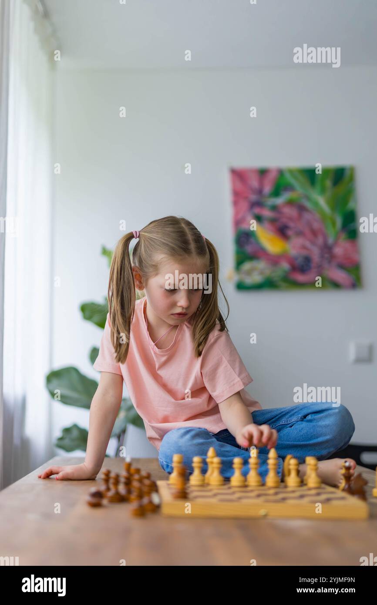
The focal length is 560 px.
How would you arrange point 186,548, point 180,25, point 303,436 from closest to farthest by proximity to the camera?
1. point 186,548
2. point 303,436
3. point 180,25

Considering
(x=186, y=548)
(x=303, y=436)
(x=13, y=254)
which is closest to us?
(x=186, y=548)

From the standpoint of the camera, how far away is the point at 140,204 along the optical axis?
8.78 ft

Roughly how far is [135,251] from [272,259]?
124 centimetres

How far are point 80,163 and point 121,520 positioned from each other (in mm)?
2123

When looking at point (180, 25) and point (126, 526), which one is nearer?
point (126, 526)

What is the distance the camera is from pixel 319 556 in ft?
2.20

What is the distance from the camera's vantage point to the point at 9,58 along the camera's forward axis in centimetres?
183

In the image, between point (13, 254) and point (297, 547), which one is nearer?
point (297, 547)

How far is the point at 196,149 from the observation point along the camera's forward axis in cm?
270

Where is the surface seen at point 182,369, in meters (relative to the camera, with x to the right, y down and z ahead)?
(-0.02, 0.17, 1.42)

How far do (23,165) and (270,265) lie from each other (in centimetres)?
118

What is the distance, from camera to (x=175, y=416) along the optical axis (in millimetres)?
1411

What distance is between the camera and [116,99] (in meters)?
2.71

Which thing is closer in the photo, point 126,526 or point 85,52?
point 126,526

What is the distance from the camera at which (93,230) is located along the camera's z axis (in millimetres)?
2652

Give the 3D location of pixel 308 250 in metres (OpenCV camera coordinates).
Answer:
(0.57, -0.25, 2.63)

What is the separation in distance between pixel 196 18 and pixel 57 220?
3.58ft

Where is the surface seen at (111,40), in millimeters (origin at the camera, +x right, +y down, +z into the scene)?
(-347, -1177, 2490)

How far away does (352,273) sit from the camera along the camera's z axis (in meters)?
2.64

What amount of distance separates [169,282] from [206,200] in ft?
4.74

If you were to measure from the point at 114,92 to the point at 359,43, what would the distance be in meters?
1.17

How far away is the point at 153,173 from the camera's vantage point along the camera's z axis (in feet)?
8.82
